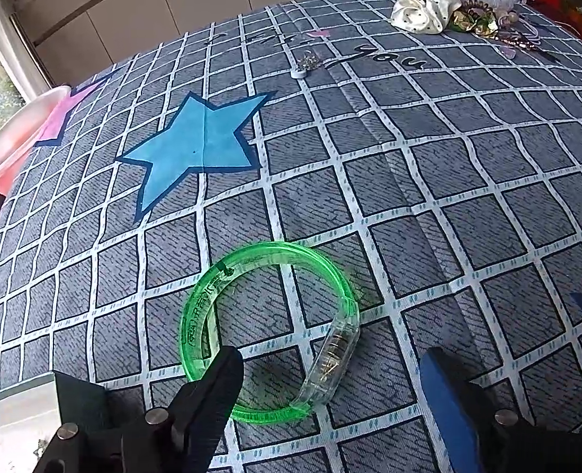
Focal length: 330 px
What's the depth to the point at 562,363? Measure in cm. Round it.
The depth of the point at 562,363 is 10 centimeters.

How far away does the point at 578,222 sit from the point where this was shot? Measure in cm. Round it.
The point at 578,222 has a depth from the camera of 13 centimeters.

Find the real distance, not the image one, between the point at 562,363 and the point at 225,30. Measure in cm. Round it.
The vector from the point at 562,363 to the point at 225,30 has a length of 45 centimeters.

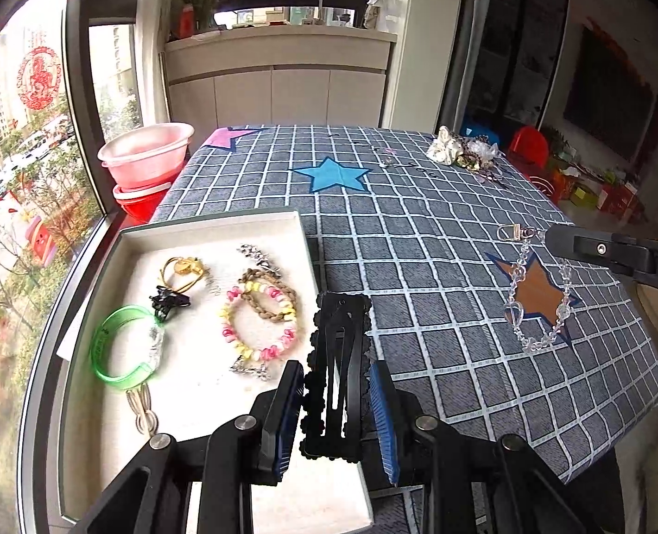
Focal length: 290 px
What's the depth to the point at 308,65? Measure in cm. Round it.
The depth of the point at 308,65 is 115 centimeters.

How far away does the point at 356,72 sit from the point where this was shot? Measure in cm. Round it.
The point at 356,72 has a depth from the camera of 120 centimeters.

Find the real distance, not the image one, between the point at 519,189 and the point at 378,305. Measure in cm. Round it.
The vector from the point at 519,189 to the point at 378,305 has a length of 50 centimeters.

